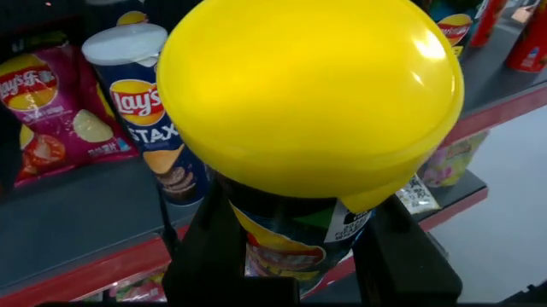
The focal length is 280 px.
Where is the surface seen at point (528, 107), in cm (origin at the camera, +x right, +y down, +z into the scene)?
(45.5, -8.9, 49.7)

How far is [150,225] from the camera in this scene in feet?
1.076

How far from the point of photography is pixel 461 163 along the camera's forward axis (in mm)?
831

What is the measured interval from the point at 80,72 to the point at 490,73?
723mm

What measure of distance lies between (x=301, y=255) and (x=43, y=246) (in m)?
0.376

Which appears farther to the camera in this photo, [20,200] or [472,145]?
[472,145]

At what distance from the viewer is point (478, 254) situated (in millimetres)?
1216

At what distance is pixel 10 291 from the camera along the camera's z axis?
0.281 m

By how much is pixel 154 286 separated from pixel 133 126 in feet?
1.748

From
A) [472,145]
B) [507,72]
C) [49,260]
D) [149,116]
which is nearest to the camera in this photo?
[149,116]

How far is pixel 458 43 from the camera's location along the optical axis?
14.47 inches

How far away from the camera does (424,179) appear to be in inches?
34.42

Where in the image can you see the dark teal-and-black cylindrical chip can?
(308,94)

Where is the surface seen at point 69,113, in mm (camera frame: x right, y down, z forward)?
(-280, -59, 370)

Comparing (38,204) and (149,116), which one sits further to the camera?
(38,204)

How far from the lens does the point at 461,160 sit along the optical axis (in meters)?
0.827

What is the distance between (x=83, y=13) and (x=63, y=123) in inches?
6.40

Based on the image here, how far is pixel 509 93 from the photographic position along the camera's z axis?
1.594 feet
